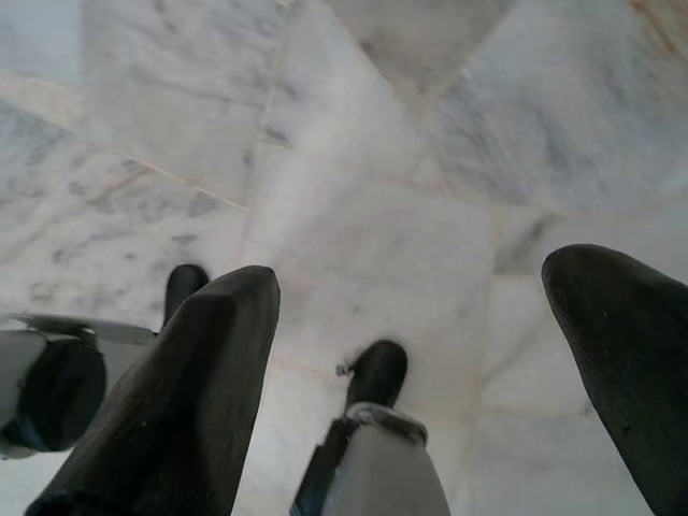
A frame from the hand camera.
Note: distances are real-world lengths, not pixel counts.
Query: Please give distance of the spot at x=63, y=419 from the spot at x=304, y=65.
Result: 55.3cm
Query: How far is the spot at x=427, y=334 from me, looking through this camera?
Result: 64.2cm
Query: Depth of the spot at x=445, y=233 from the viewer?
Result: 63.6cm
